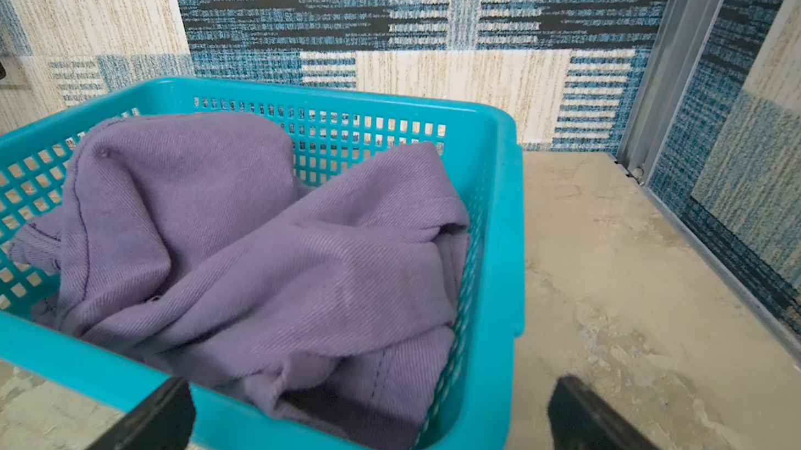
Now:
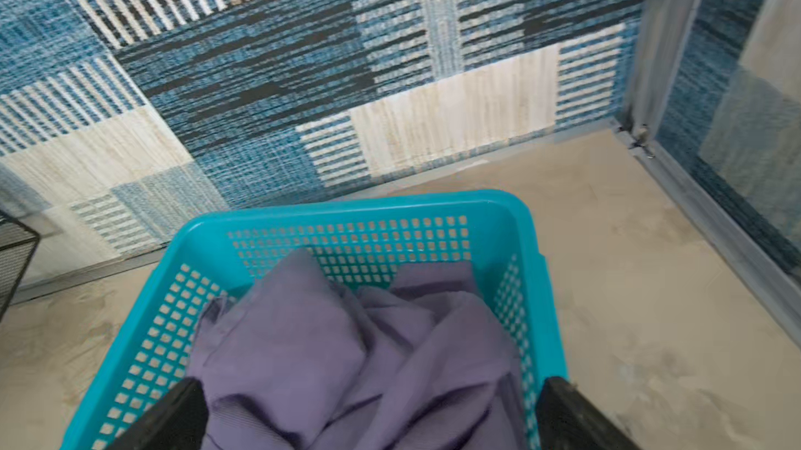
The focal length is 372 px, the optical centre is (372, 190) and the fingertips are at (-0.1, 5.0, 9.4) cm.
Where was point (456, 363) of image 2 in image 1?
[393, 198]
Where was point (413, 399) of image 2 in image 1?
[333, 200]
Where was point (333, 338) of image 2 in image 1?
[264, 155]
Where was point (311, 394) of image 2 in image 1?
[216, 203]
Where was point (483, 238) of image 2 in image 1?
[458, 157]
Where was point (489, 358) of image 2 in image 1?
[432, 196]
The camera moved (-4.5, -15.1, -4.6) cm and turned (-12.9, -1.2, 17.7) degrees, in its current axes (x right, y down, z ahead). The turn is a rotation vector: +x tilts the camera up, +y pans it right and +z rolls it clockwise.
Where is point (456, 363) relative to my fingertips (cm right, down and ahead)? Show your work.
Match in image 1: (393, 198)
Lens distortion: small
Without the rotation = (393, 198) rotated by (12.9, 1.2, -17.7) degrees = (390, 106)
Disparity in y = 106 - 363 = -257 px
Pixels from centre = 106 - 190 = -84 px
Depth = (focal length × move down - pixels from centre × move ahead) / disparity = (372 × (-15.1) - (-84) × (-4.6)) / (-257) = (-5617.2 - 386.4) / (-257) = -6003.6 / (-257) = 23.4 cm
Right of the camera ≈ 5.3 cm
Down from the camera ≈ 10.2 cm
Offset = (right, down, depth) - fingertips = (5.3, 10.2, 23.4) - (-0.1, 5.0, 9.4) = (5.4, 5.2, 14.0) cm
Between the fingers? no
